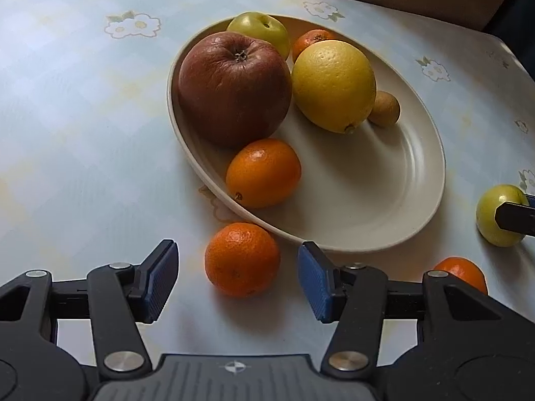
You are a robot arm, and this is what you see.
- To swap the places of the dark red apple and the kiwi, which way in the image must the kiwi move, right or left?
A. right
B. left
- B
- If the yellow lemon slid steadily rightward across the picture while the dark red apple stayed put, would their side-to-side gap shrink at first?
A. no
B. yes
- A
- If the loose mandarin at (242, 259) is towed to the left on screen, is it being pulled toward the yellow lemon?
A. no
B. yes
- A
- To make the loose mandarin at (242, 259) as far from the camera as the kiwi, which way would the loose mandarin at (242, 259) need to move, away from the camera or toward the camera?
A. away from the camera
B. toward the camera
- A
